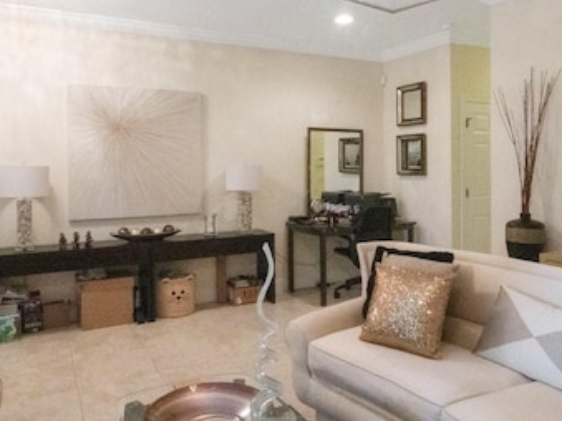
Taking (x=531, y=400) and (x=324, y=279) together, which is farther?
(x=324, y=279)

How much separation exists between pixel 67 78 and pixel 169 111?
898 mm

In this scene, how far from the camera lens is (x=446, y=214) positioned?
15.9 feet

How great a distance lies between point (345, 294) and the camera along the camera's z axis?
514 centimetres

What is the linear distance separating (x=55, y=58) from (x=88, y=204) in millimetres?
1271

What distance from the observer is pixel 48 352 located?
143 inches

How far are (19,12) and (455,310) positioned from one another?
3.98 metres

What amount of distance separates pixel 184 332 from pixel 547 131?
3119 millimetres

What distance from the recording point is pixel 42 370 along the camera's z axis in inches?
130

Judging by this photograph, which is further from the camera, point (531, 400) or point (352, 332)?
point (352, 332)

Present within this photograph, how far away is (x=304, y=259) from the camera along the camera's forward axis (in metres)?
5.29

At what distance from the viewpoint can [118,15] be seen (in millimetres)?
4125

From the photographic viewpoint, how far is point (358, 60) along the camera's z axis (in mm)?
5466

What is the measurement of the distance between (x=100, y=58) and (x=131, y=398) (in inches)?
128

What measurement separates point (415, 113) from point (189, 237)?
2.71 m

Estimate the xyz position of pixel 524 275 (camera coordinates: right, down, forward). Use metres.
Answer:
(1.15, 0.30, 2.27)

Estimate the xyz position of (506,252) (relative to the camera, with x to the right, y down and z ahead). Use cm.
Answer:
(172, 31, 368)

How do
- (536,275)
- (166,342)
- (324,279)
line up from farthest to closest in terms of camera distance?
(324,279)
(166,342)
(536,275)

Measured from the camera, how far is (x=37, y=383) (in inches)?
122

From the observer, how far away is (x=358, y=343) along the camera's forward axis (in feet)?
7.61

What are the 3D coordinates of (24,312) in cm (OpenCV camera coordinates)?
(-205, 80, 402)

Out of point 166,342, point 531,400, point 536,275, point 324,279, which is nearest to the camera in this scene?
point 531,400

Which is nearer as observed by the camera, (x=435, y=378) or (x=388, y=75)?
(x=435, y=378)
